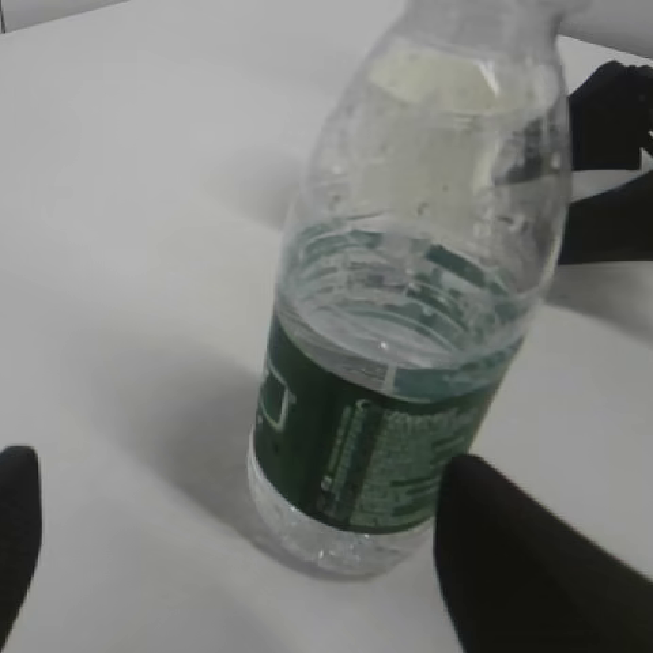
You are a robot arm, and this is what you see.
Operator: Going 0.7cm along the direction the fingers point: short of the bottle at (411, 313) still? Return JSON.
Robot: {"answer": true}
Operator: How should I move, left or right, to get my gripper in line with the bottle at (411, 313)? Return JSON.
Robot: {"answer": "right"}
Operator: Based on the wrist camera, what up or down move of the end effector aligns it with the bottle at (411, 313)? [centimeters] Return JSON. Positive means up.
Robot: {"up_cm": 2.7}
